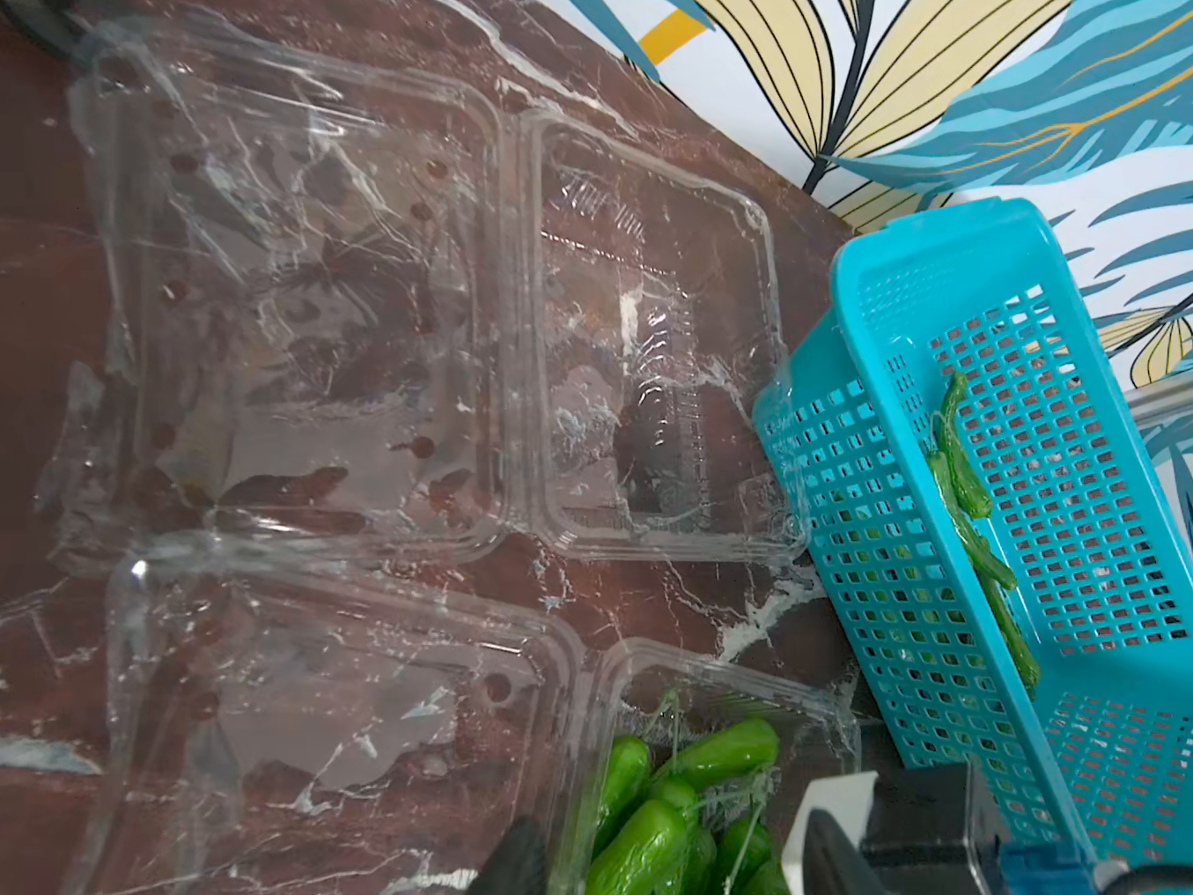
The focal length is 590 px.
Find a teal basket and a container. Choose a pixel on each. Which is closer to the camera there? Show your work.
Teal basket: at (1104, 761), depth ≈ 38.1 cm
Container: at (658, 343), depth ≈ 32.1 cm
Comparison: 32.1 < 38.1
Answer: container
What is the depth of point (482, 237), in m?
0.275
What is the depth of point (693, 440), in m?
0.320
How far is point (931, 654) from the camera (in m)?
0.294
